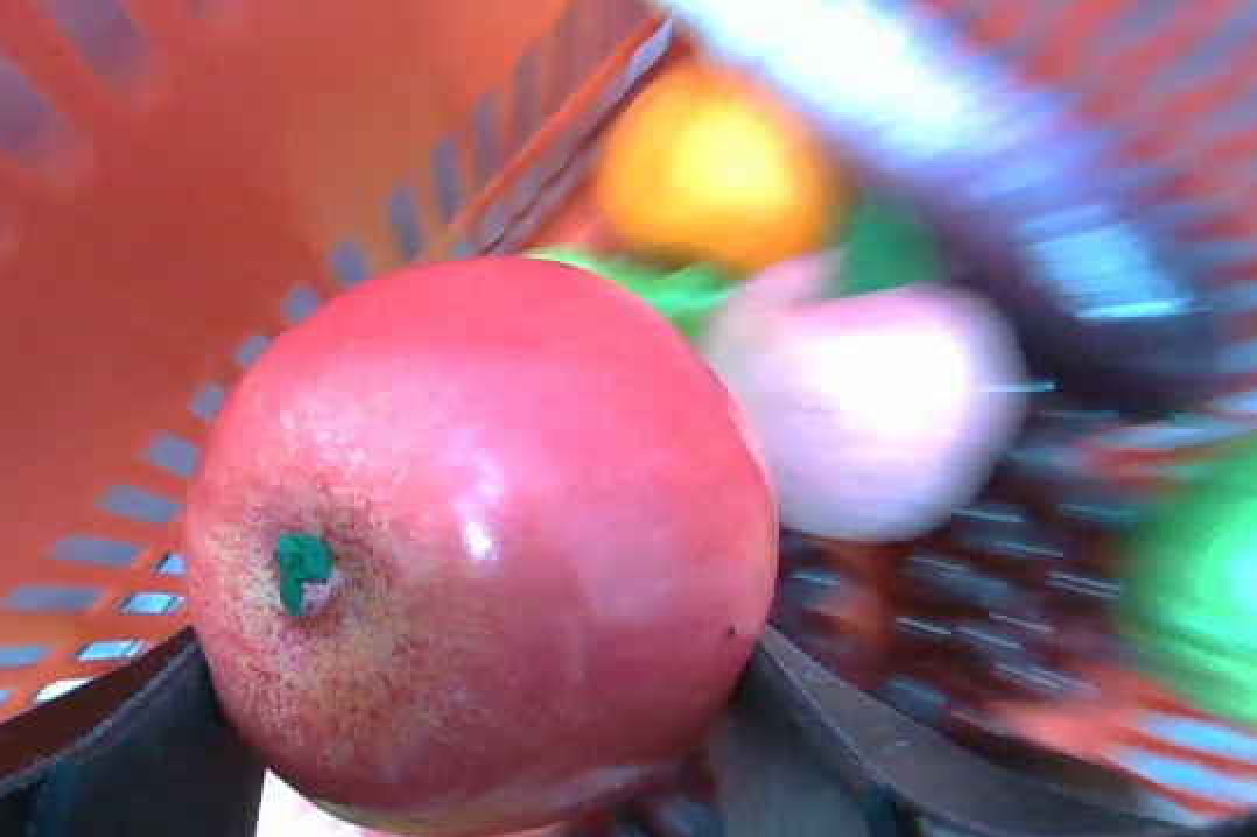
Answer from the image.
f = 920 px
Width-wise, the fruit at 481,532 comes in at 7.4 centimetres.
